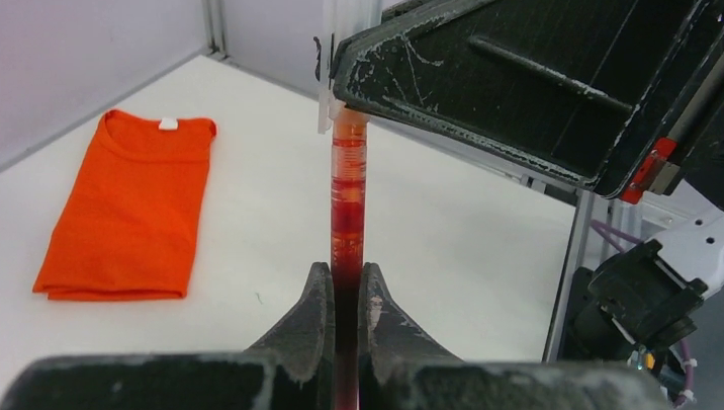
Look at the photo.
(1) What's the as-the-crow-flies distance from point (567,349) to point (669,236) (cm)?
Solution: It comes to 16.3cm.
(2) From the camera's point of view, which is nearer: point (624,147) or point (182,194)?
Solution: Closer: point (624,147)
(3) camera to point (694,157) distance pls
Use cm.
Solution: Close to 12.0cm.
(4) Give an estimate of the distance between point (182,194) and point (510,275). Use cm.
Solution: About 42.7cm apart.
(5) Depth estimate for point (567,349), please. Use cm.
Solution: It's about 47.7cm away.
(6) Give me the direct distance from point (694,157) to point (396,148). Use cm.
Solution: Roughly 57.8cm in a straight line.
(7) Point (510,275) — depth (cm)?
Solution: It's about 55.0cm away.
